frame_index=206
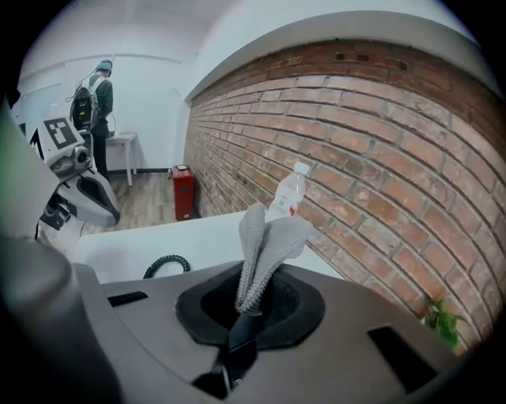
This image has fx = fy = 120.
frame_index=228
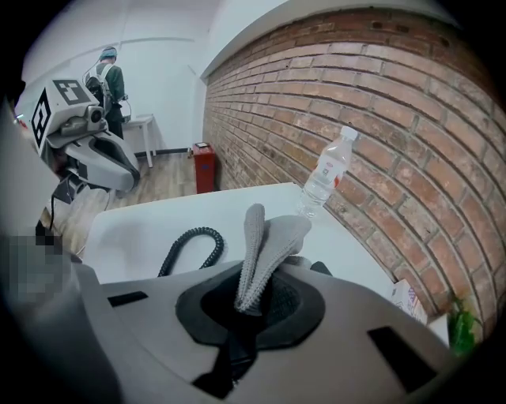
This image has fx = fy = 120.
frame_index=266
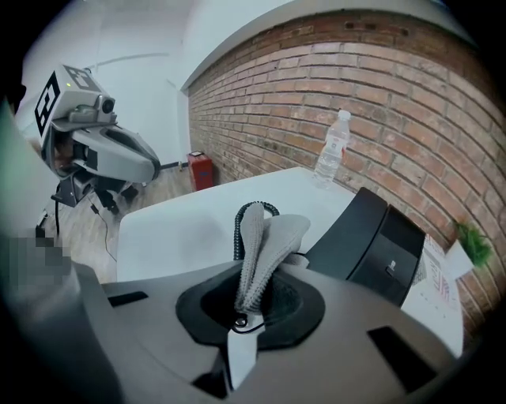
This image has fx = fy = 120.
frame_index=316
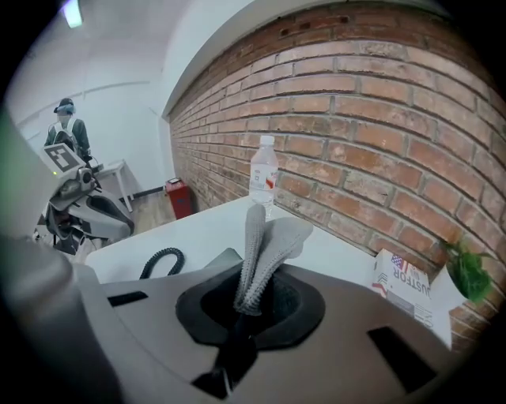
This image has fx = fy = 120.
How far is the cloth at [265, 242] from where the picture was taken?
102 millimeters.
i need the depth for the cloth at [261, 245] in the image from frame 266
99 millimeters.
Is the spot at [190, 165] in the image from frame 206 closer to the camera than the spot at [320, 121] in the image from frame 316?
Nope.
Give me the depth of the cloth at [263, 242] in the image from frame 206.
101 millimeters.
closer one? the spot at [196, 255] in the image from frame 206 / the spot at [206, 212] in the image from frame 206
The spot at [196, 255] in the image from frame 206.
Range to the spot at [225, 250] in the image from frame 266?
157 millimeters.
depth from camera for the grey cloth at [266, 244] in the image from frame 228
99 millimeters.
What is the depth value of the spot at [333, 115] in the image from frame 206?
259 millimeters.
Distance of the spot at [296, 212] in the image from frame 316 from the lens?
380 millimeters.
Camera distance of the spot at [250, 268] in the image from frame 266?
79 millimeters.
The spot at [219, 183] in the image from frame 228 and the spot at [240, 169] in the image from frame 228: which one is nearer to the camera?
The spot at [240, 169] in the image from frame 228.
